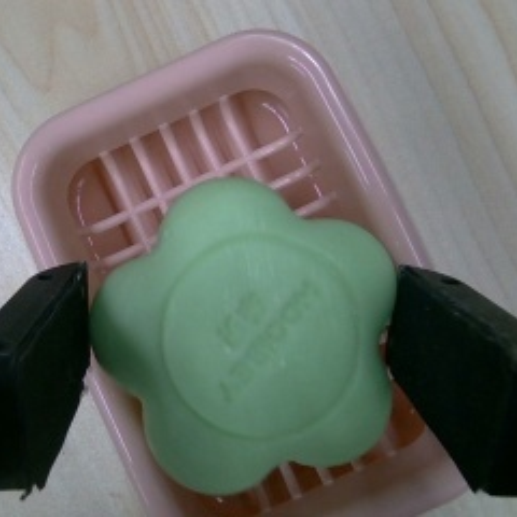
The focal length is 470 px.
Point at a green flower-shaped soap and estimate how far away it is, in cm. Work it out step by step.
Position in the image: (240, 317)
Opposite edges: (142, 401), (387, 256)
Apparent size = sqrt((387 - 142)^2 + (401 - 256)^2) = 285 px
True size ≈ 5.5 cm
Depth = focal length * true size / apparent size = 470 * 5.5 / 285 = 9.1 cm
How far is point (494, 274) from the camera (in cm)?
14.1
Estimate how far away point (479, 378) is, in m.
0.069
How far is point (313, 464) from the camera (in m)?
0.094
